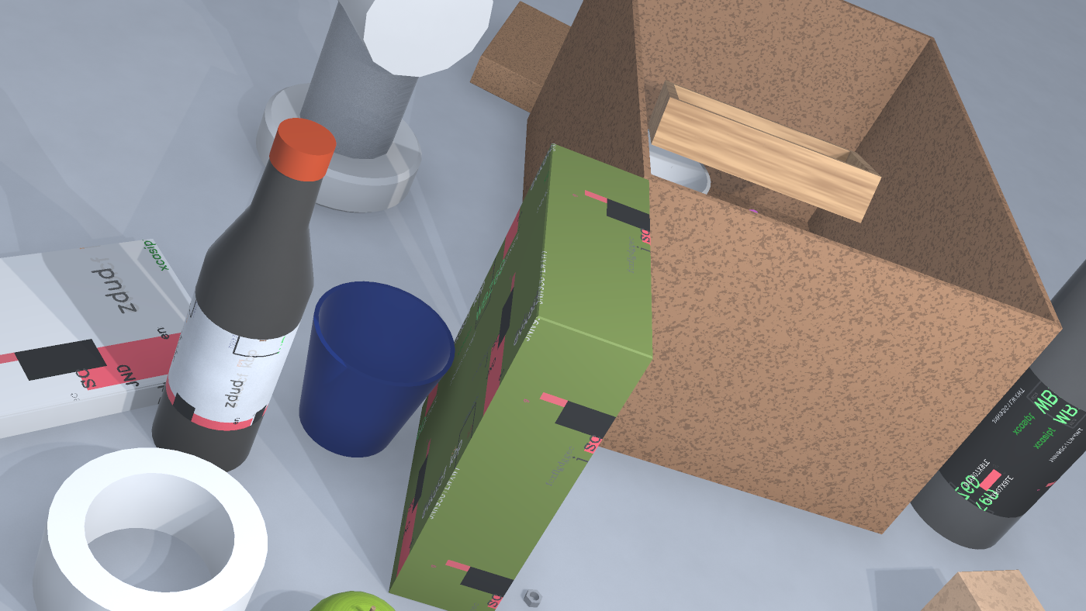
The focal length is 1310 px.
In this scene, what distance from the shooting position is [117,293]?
0.83 metres

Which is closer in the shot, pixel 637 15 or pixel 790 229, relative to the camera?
pixel 790 229

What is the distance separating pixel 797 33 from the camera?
1.16 meters

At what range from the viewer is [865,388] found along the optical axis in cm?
89.1

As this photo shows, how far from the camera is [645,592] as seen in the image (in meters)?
0.85

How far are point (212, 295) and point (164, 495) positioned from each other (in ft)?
0.38

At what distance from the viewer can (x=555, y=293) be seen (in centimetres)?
65.0

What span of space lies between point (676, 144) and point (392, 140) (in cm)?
22.2

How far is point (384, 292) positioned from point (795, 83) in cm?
52.0

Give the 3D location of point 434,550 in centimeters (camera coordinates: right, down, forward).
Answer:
(-6.1, 13.8, 74.0)

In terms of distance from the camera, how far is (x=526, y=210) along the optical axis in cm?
76.1

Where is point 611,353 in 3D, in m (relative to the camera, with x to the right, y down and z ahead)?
(0.034, 0.023, 0.643)

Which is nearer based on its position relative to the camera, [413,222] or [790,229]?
[790,229]

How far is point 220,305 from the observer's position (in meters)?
0.70

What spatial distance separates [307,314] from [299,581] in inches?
8.89

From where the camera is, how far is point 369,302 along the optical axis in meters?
0.84

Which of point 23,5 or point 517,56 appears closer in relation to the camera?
point 23,5
